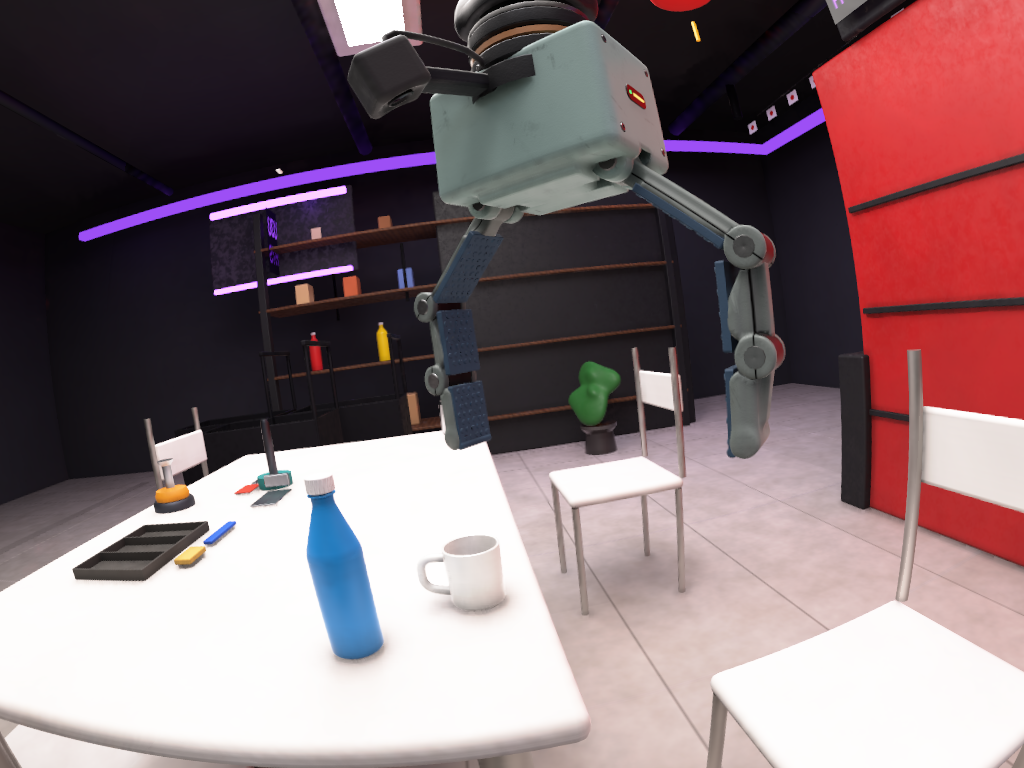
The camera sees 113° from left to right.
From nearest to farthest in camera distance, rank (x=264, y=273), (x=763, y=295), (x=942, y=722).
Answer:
1. (x=763, y=295)
2. (x=942, y=722)
3. (x=264, y=273)

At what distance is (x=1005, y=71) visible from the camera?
0.99 metres

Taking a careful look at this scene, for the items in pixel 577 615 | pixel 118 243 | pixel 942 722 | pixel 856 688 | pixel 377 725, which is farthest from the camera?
pixel 118 243

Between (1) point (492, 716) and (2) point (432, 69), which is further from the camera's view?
(1) point (492, 716)

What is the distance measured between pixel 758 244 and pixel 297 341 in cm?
656.5

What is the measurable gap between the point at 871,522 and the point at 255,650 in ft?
8.50

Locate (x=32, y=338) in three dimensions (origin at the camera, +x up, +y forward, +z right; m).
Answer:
(0.660, 5.239, -6.954)

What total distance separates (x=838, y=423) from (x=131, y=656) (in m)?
4.98

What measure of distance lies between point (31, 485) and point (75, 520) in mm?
2823

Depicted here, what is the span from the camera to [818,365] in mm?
6207

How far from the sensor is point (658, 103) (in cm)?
559.3

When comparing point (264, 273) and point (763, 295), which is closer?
point (763, 295)

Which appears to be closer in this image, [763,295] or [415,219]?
[763,295]

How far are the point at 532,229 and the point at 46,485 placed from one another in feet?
24.53

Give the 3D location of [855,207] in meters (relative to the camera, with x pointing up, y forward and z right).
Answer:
(0.848, 2.019, 1.651)

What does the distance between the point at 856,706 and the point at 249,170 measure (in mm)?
7392

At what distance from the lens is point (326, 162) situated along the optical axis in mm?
5980

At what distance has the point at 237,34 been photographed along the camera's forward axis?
9.979 feet

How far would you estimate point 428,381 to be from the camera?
0.28 metres

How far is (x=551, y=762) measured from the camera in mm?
1071

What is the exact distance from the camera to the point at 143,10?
233.0cm

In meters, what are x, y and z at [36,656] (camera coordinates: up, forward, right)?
(-0.355, 0.404, -0.619)

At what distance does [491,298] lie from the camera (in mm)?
4848
